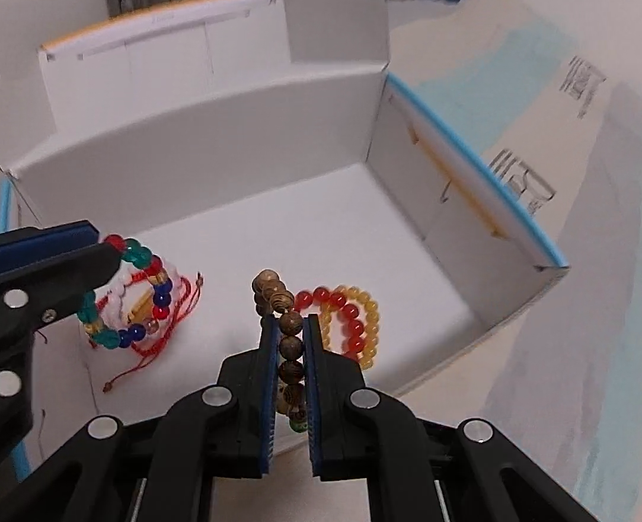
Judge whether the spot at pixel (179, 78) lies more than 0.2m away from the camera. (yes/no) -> yes
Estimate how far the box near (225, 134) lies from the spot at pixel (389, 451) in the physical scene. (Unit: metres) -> approx. 0.271m
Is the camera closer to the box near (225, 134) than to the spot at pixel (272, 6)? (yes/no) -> yes
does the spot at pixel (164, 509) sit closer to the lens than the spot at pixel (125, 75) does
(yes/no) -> yes
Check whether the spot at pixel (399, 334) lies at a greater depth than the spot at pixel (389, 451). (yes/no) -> yes
